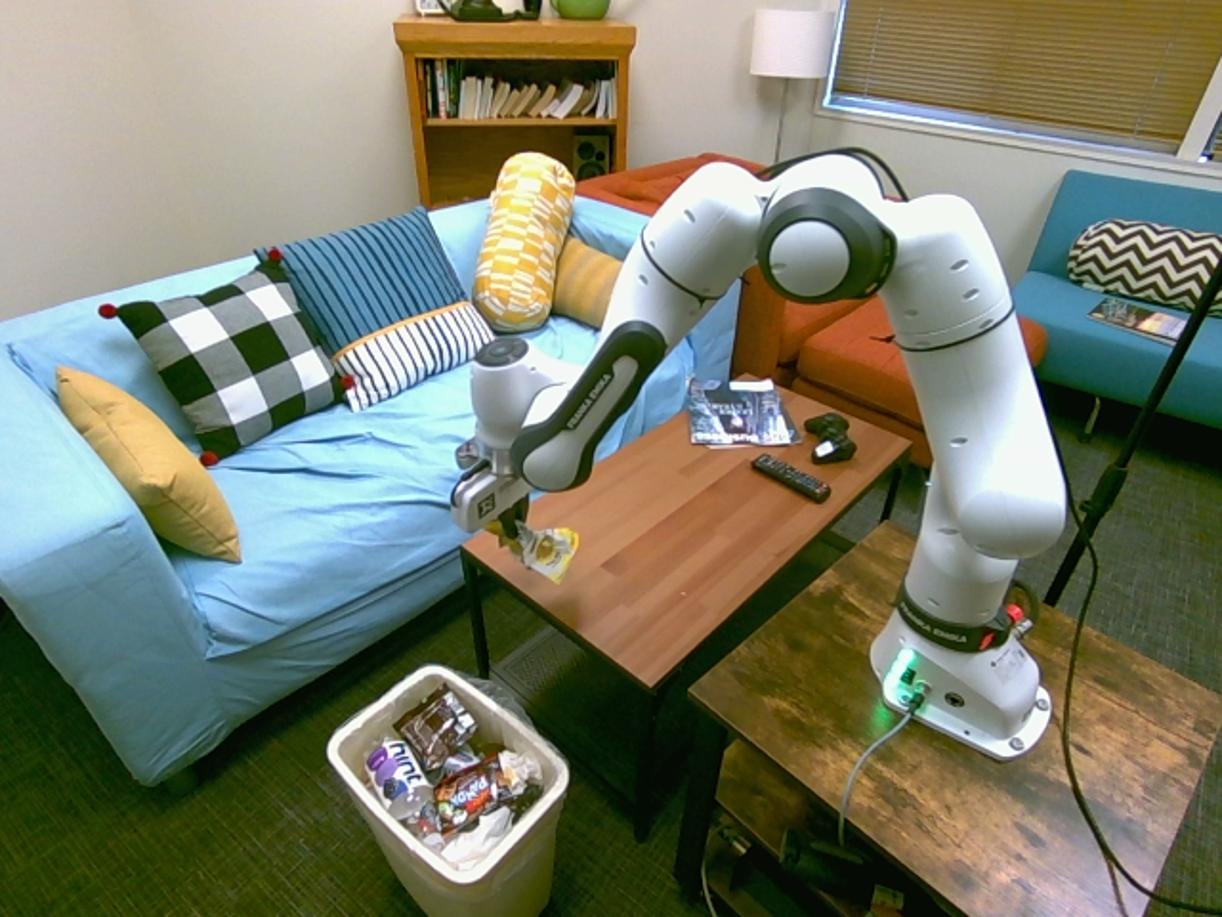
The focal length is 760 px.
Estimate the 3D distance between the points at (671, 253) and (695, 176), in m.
0.077
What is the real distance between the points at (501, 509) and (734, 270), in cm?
47.3
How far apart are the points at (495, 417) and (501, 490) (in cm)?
14.0
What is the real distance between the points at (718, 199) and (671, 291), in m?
0.105
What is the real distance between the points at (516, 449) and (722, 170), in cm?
42.8
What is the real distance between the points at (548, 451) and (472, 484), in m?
0.181
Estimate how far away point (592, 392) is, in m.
0.829
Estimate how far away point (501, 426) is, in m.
0.947
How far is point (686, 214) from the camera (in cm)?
75.2
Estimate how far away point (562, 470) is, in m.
0.875
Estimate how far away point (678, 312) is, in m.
0.803
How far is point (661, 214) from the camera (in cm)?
77.8
